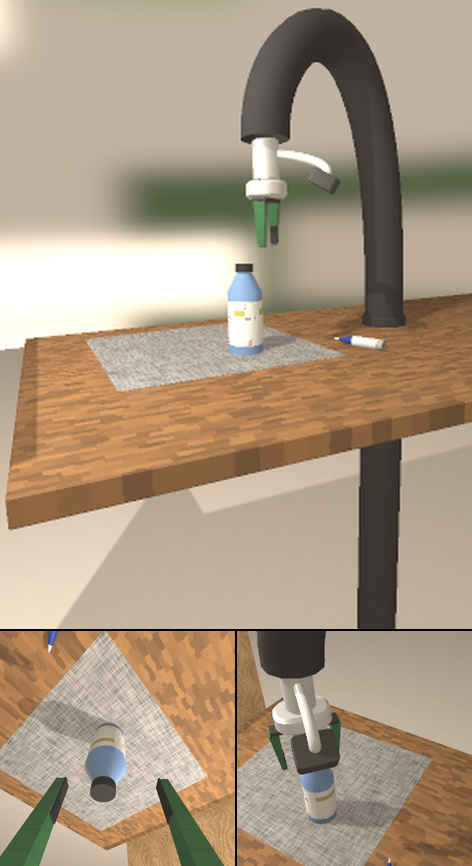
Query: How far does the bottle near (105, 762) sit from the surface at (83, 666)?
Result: 16.3 centimeters
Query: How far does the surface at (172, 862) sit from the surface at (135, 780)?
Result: 39.2 centimeters
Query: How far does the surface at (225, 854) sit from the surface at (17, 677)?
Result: 69.7 centimeters
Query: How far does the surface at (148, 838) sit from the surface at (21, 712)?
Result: 66.5 centimeters
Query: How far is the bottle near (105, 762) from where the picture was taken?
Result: 18.0 centimeters
